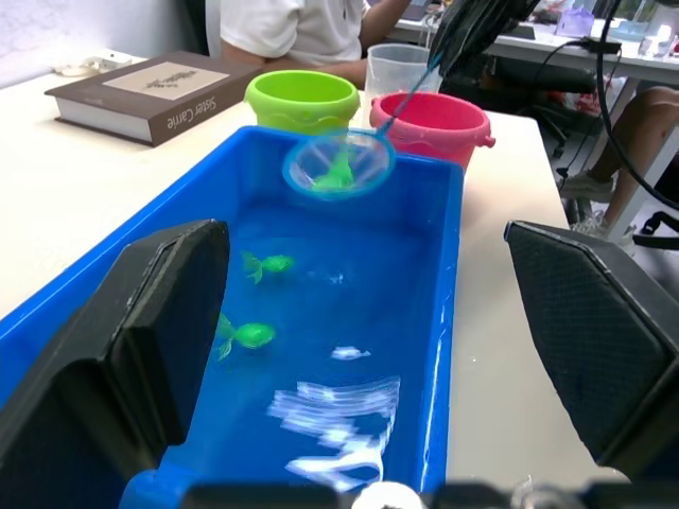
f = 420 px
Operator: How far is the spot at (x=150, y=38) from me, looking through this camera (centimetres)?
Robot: 84.8 cm
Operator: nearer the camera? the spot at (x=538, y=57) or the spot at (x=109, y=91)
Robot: the spot at (x=109, y=91)
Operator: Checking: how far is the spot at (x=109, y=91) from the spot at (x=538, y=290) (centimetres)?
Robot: 59.8 cm
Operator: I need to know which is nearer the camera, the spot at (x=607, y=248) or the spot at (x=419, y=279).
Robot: the spot at (x=607, y=248)
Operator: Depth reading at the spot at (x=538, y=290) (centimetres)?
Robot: 8.6 cm
